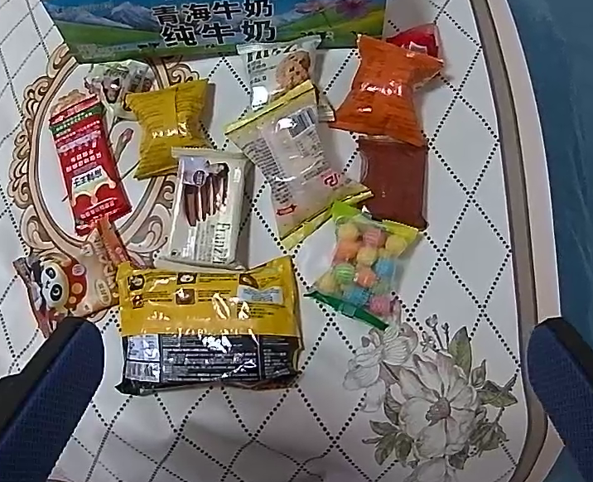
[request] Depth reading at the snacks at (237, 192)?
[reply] roughly 0.415 meters
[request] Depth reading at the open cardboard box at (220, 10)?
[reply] roughly 0.399 meters
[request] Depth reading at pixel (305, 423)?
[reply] roughly 0.379 meters
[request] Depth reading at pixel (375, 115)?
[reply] roughly 0.415 meters
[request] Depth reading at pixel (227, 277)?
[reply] roughly 0.396 meters
